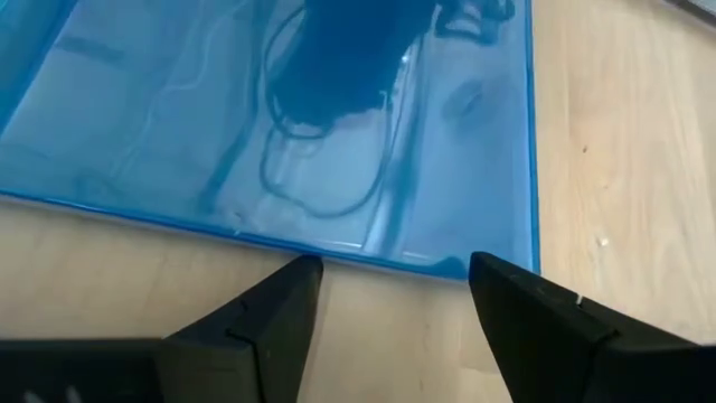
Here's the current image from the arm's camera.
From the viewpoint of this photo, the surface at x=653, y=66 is 21.1 centimetres away.
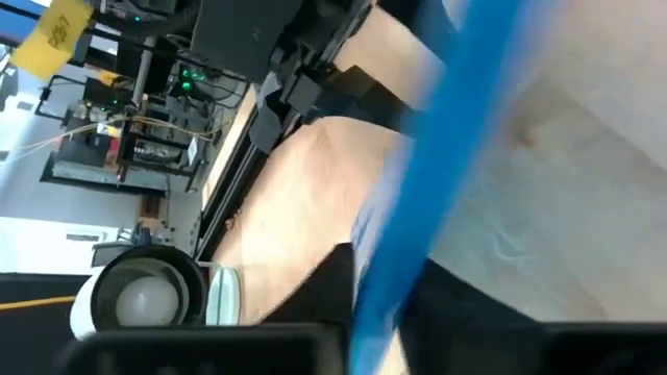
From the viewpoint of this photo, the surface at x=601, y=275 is 13.5 centimetres away.
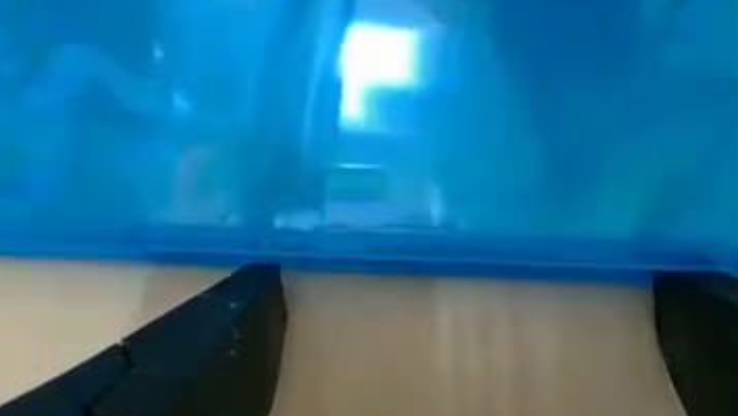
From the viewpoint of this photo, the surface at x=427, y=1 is 11.6 centimetres away.
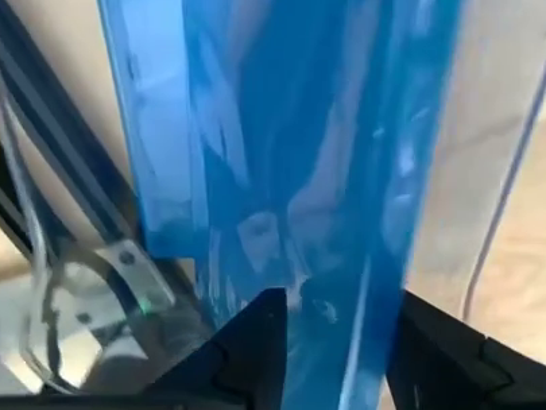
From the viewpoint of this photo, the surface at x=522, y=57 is 19.0 centimetres away.
